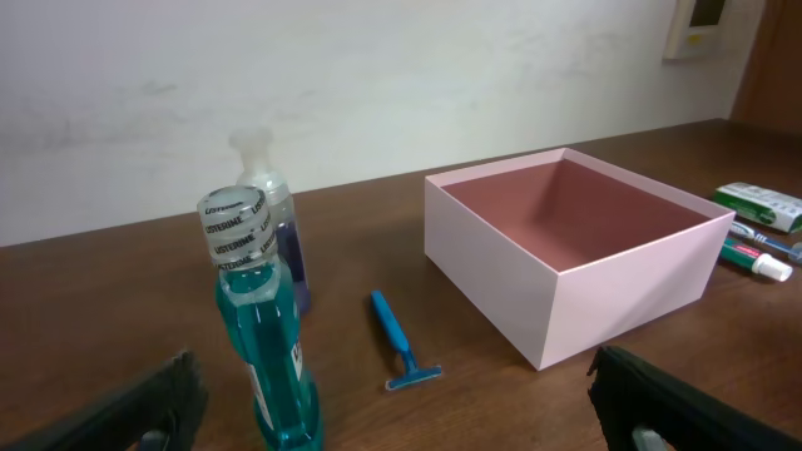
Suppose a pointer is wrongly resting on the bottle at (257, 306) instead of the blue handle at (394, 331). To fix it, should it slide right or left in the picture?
right

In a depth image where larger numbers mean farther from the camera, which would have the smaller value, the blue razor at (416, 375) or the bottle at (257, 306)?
the bottle

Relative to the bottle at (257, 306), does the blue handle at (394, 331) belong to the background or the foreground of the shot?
the background

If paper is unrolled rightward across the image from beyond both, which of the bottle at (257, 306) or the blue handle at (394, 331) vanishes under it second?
the blue handle

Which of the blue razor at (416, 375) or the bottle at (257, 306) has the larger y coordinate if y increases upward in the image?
the bottle

